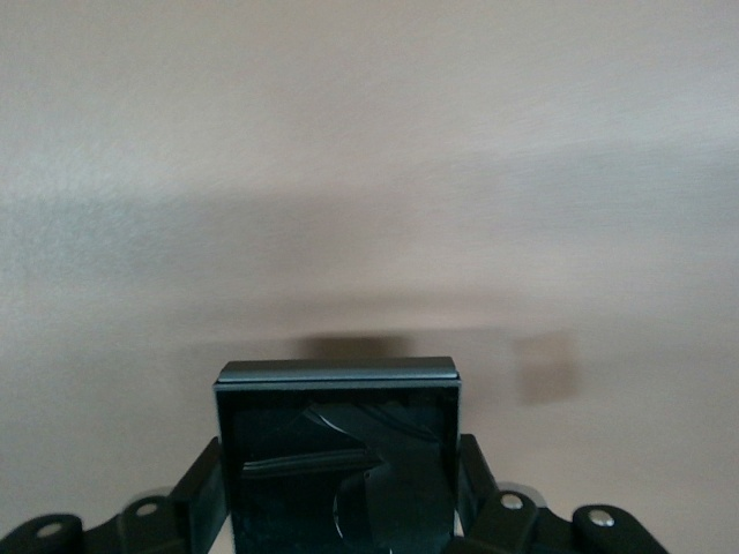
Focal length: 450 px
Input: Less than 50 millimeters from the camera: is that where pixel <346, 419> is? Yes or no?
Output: no
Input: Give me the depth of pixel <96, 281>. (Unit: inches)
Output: I'd say 6.4 inches.
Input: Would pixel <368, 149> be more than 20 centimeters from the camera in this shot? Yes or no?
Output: no
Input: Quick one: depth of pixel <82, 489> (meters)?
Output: 0.177 meters, roughly.
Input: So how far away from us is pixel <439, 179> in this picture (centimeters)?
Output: It's 15.8 centimeters away.
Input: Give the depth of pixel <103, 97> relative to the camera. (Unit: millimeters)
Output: Somewhere near 150 millimeters.
